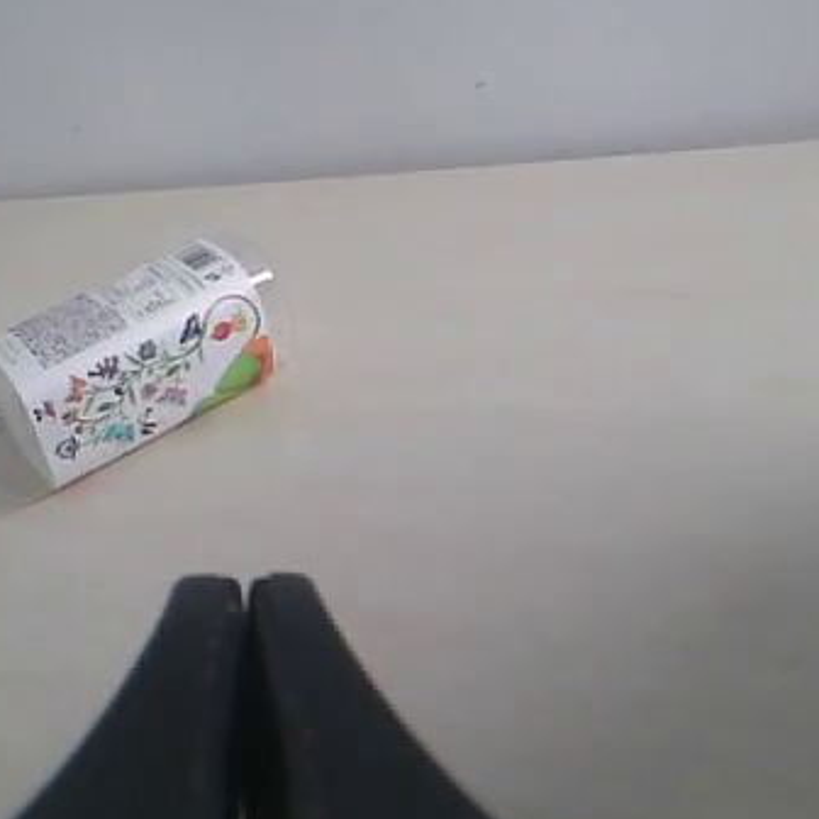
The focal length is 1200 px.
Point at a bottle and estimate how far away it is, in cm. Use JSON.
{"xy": [101, 391], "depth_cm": 49.3}
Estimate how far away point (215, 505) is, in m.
0.48
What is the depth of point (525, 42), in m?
0.65
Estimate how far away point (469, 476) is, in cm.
46.7
